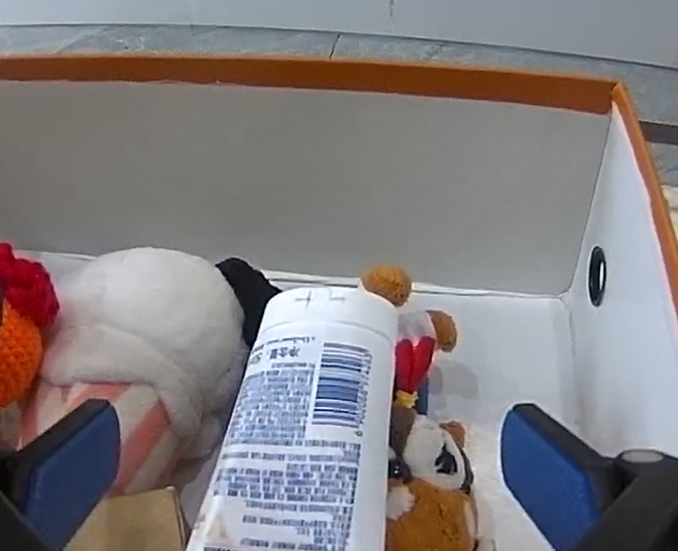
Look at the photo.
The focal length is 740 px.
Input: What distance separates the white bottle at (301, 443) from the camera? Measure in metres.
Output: The white bottle at (301, 443) sits about 0.195 m away.
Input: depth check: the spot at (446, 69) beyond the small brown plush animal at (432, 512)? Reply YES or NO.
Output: YES.
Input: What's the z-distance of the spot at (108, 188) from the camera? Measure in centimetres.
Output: 31.8 cm or so.
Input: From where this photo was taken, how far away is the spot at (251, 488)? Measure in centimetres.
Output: It's about 19.1 cm away.
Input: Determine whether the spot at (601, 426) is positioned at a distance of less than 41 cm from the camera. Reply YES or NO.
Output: YES.
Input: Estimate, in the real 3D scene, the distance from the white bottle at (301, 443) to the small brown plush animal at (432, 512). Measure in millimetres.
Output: Just about 44 mm.
